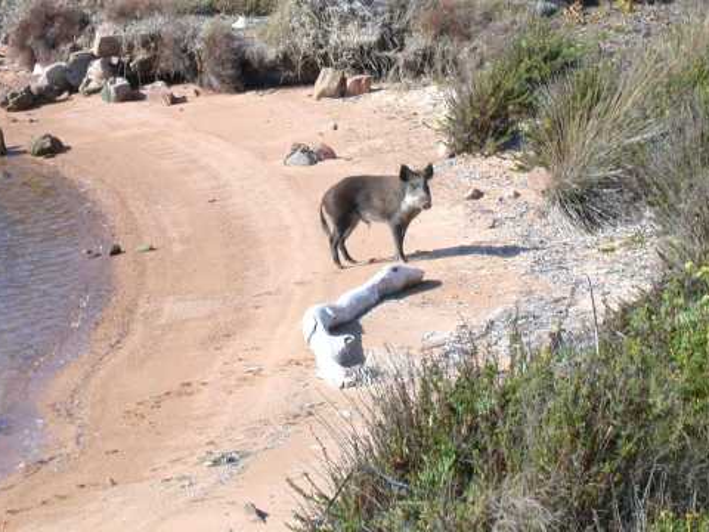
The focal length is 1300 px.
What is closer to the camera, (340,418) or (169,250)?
(340,418)

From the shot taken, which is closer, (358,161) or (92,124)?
(358,161)

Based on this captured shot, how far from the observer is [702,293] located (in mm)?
8014

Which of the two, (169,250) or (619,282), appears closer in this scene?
(619,282)

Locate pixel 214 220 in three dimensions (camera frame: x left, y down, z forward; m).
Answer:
(1.61, -0.52, 15.04)

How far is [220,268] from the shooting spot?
1343cm

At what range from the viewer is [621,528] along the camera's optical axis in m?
5.19

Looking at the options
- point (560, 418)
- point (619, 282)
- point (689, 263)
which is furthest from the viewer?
point (619, 282)

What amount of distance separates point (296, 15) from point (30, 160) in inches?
195

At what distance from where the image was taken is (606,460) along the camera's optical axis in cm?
544

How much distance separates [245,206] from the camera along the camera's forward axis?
50.4 feet

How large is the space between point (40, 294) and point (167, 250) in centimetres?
167

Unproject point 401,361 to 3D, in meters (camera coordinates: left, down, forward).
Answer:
(-0.32, 0.66, 9.00)

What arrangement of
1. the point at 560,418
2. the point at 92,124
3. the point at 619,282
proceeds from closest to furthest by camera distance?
1. the point at 560,418
2. the point at 619,282
3. the point at 92,124

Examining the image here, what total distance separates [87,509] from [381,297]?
353cm

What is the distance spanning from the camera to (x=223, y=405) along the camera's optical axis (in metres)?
9.86

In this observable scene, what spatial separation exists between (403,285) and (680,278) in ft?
10.8

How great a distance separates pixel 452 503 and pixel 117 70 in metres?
17.9

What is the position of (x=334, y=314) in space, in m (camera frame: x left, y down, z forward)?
(0.16, 0.38, 10.25)

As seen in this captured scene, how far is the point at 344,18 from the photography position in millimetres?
20724

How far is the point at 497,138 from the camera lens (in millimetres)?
15136

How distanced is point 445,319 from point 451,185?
4.22 metres

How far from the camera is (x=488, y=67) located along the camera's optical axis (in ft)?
51.1
